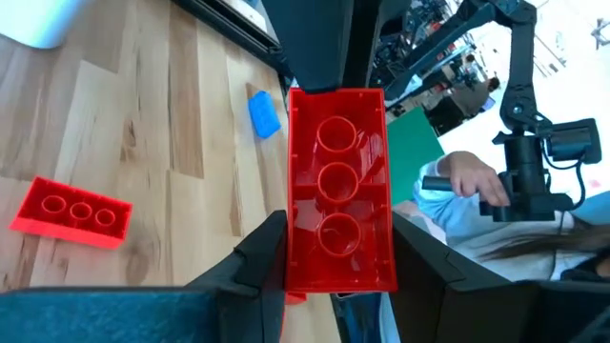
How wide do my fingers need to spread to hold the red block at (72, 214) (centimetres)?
Just about 3.6 centimetres.
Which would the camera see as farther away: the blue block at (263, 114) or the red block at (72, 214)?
The blue block is the farther one.
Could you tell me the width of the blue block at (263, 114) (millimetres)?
About 37 millimetres, judging by the image.
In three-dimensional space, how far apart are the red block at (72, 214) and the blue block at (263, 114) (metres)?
~0.301 metres
